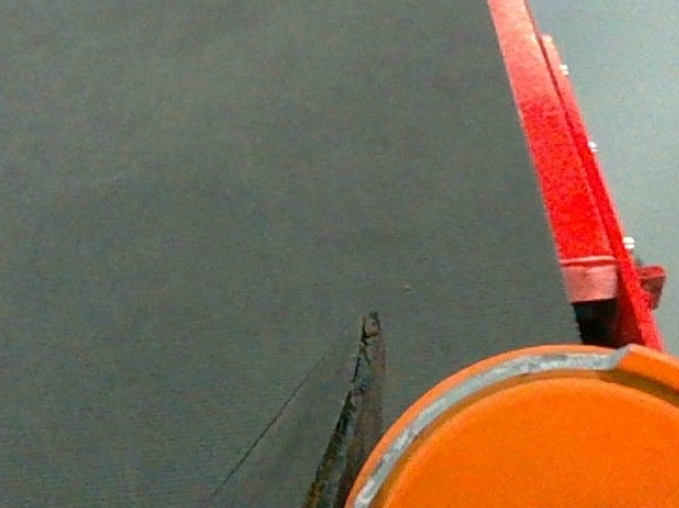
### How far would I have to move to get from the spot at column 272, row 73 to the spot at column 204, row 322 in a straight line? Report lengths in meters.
0.202 meters

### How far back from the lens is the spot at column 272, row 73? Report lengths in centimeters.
49.6 centimeters

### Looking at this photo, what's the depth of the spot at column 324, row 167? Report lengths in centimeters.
42.3 centimeters

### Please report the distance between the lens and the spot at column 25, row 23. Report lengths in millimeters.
581 millimeters

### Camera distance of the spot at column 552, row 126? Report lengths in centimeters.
43.0 centimeters

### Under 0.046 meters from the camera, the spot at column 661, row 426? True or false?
False

